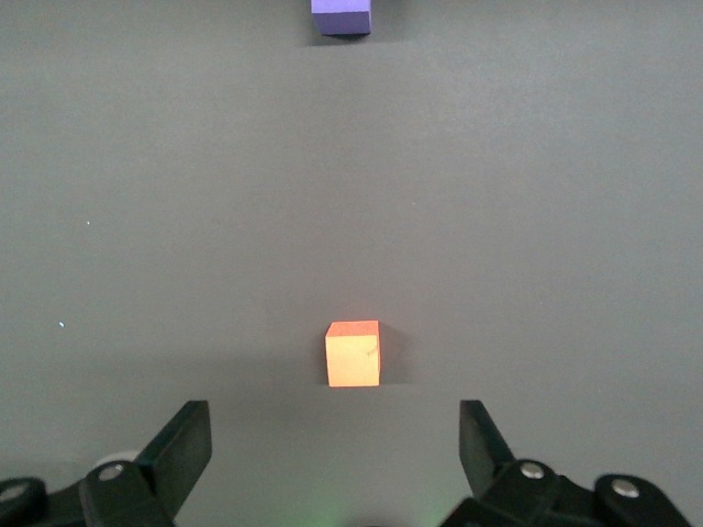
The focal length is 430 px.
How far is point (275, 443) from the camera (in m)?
0.590
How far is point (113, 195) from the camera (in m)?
0.558
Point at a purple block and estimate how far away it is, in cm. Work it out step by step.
Location: (337, 17)
Opposite edges: (313, 17), (370, 17)
Size in pixels = 370 - 313 = 57 px
Actual size ≈ 6.2 cm
Depth = focal length × actual size / size in pixels = 430 × 6.2 / 57 = 46.8 cm
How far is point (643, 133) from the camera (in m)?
0.493
